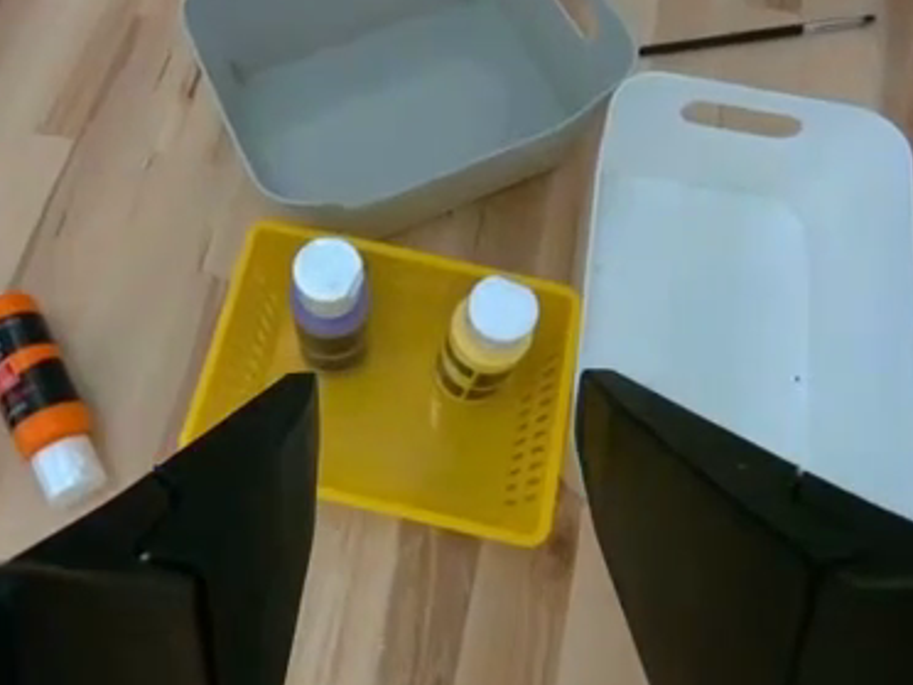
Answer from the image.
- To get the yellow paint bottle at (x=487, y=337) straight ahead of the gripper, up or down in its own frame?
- down
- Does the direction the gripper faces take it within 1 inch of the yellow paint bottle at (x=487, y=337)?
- no
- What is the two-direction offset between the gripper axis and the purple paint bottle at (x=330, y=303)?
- left: 1.3 inches, then down: 2.3 inches
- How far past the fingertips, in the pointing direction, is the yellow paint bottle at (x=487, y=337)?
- around 7.0 inches
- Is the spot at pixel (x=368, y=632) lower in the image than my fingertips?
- yes
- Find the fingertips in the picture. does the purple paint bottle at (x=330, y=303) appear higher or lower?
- higher
